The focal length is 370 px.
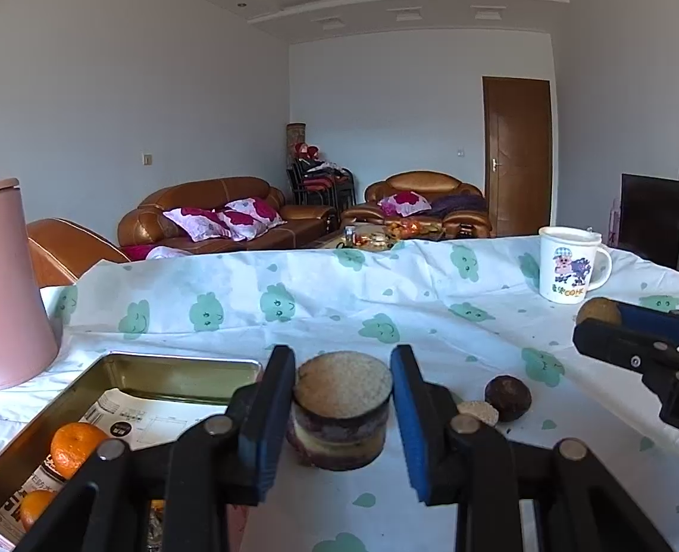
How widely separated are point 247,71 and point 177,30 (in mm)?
1193

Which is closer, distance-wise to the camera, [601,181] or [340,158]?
[601,181]

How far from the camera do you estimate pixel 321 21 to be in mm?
3642

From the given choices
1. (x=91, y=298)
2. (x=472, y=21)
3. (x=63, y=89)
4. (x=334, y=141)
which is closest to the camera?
(x=91, y=298)

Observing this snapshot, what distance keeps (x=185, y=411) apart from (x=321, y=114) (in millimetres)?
4843

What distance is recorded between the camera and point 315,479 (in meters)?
0.205

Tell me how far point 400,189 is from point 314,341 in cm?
391.2

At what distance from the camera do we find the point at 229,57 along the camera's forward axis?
10.989 ft

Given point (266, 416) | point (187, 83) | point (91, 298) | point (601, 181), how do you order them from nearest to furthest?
point (266, 416)
point (91, 298)
point (601, 181)
point (187, 83)

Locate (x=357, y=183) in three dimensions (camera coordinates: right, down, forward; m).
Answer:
(0.238, -1.190, 4.604)

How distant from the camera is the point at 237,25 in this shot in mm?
3334

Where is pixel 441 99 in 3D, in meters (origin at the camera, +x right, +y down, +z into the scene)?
(1.266, -2.176, 3.997)

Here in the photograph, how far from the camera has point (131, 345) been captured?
0.351m

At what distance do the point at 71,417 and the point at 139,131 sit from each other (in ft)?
9.743

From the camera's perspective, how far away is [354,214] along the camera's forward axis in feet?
12.143

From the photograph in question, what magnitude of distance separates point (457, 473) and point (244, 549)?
154 millimetres

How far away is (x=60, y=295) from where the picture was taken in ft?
1.305

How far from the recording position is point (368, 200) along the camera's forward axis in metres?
4.216

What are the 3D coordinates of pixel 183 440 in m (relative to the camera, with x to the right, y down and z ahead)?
(-0.035, 0.037, 0.071)

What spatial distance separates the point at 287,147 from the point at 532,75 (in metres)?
3.379

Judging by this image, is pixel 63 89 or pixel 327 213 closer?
pixel 63 89

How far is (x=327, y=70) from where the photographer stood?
435.7cm

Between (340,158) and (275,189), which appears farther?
(340,158)
